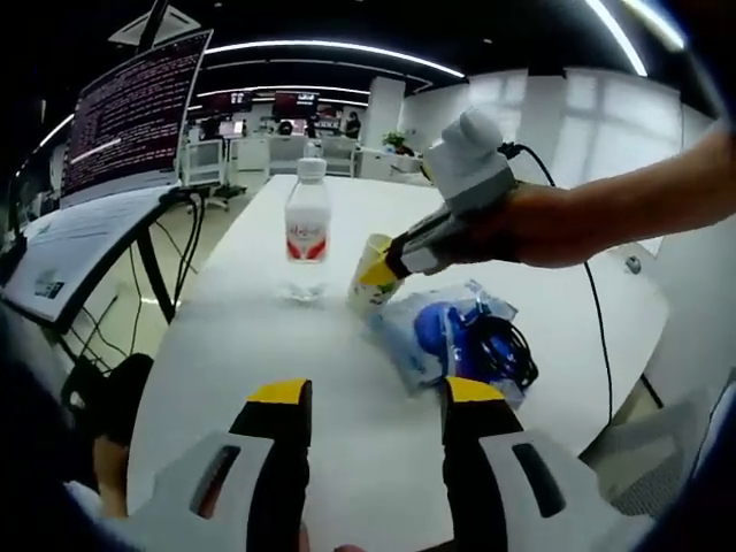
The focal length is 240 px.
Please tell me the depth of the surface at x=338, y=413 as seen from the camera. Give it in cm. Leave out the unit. 19.2
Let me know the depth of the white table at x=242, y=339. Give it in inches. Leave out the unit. 9.4
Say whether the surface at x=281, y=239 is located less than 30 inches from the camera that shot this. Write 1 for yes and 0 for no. 1
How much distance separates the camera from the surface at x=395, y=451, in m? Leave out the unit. 0.168
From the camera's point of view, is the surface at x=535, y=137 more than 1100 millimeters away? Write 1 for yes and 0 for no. 1
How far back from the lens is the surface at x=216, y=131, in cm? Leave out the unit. 222.2
